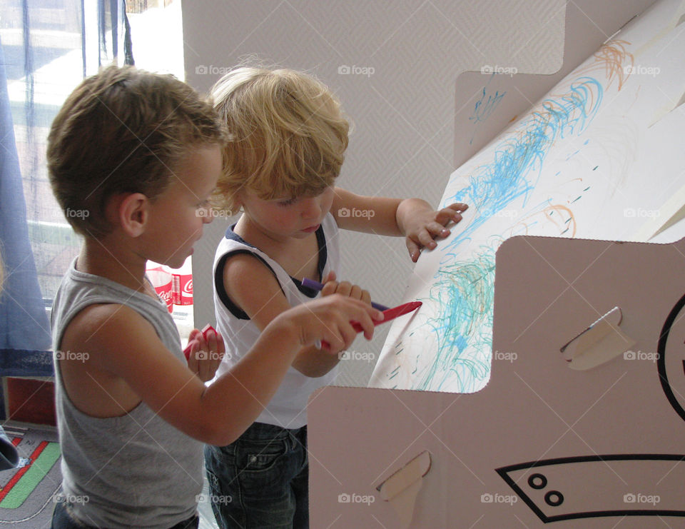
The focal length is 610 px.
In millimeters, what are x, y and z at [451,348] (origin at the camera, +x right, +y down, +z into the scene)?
(106, 82, 601)

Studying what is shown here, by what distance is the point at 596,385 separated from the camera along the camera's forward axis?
45 cm

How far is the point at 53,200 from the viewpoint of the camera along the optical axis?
1.68 metres

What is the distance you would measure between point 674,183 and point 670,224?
7 cm

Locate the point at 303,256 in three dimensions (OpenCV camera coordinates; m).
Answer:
(-0.06, -0.01, 0.88)

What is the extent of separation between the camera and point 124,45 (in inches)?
63.3

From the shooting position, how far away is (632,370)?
17.5 inches

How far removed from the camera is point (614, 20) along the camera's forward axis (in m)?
0.91

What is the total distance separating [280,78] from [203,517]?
1.03 m

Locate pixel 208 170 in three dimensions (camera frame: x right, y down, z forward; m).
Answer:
(-0.15, -0.10, 0.67)

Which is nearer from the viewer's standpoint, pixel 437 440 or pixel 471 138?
pixel 437 440

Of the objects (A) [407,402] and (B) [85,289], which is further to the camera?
(B) [85,289]

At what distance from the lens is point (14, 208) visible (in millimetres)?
1671

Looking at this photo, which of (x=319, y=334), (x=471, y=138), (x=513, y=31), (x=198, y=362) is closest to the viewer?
(x=319, y=334)

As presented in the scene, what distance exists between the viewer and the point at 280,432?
32.3 inches

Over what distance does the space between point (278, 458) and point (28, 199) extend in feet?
4.12

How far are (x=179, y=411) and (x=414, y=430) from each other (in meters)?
0.23

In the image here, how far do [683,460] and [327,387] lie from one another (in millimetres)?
269

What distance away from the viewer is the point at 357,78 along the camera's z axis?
54.9 inches

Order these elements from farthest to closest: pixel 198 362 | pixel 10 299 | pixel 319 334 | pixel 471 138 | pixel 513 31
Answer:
pixel 10 299
pixel 513 31
pixel 471 138
pixel 198 362
pixel 319 334

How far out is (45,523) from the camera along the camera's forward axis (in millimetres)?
1393

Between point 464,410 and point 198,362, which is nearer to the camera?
point 464,410

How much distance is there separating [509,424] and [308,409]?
0.15 m
